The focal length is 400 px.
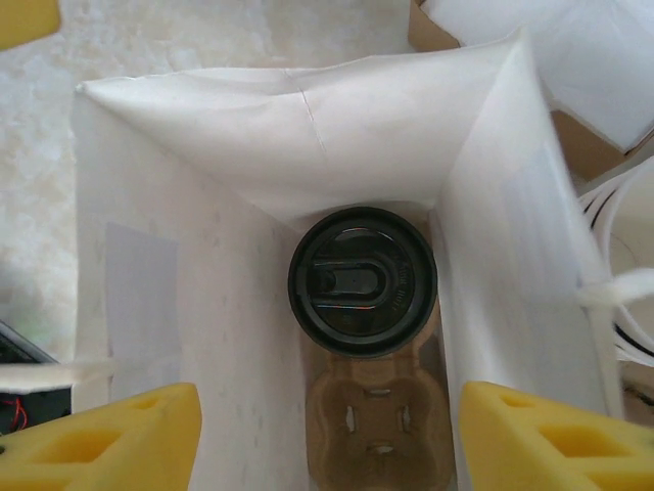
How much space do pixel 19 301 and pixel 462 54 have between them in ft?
1.564

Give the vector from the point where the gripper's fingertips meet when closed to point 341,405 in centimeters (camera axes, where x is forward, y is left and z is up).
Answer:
(23.2, -1.1, -9.1)

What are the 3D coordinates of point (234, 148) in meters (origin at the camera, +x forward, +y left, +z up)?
(0.148, 0.034, 0.037)

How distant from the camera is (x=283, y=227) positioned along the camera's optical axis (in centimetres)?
27.2

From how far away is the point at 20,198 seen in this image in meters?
0.422

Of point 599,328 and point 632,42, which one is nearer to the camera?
point 599,328

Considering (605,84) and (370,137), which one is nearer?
(370,137)

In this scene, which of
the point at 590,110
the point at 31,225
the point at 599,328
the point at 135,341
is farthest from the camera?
the point at 31,225

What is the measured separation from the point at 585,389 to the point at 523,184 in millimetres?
52

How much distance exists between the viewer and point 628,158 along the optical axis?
0.280 metres

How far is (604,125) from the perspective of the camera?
28.6 centimetres

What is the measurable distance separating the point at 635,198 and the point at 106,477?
189 mm

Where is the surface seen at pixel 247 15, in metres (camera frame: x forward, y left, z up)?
(0.403, 0.080, 0.237)

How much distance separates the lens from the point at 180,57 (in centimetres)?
41.1

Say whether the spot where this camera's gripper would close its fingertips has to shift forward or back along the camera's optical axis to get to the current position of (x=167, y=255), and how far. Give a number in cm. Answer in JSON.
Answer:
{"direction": "forward", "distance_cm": 4.7}

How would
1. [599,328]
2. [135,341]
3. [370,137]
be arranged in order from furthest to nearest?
1. [370,137]
2. [135,341]
3. [599,328]

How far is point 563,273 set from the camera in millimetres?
93

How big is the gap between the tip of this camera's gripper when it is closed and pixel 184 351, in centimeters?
7.8

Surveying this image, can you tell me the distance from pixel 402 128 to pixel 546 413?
97mm

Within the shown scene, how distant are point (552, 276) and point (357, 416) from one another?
271 mm

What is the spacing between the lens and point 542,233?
0.101m

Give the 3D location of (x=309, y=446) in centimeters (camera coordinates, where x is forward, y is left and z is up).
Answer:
(29.8, 1.3, -14.6)

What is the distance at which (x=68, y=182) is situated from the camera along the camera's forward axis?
16.33 inches

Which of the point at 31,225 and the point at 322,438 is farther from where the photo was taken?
the point at 31,225

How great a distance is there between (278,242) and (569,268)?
0.192m

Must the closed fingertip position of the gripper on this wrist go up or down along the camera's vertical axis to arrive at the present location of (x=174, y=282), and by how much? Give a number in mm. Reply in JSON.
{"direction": "up", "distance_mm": 23}

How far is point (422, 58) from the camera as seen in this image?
100 mm
